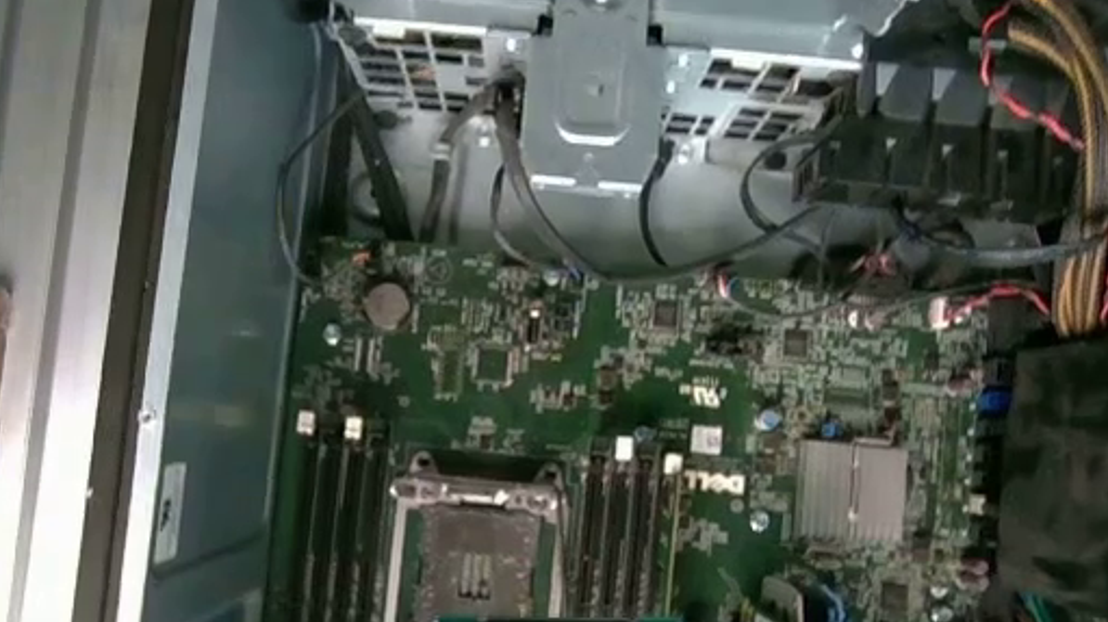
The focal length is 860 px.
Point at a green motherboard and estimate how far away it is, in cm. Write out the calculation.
Location: (521, 441)
Opposite edges: (278, 493), (960, 562)
Apparent size = sqrt((960 - 278)^2 + (562 - 493)^2) = 685 px
True size ≈ 29.9 cm
Depth = focal length * true size / apparent size = 860 * 29.9 / 685 = 37.5 cm
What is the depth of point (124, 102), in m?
0.415
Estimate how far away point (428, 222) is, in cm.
39.8
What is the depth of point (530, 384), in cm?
38.1
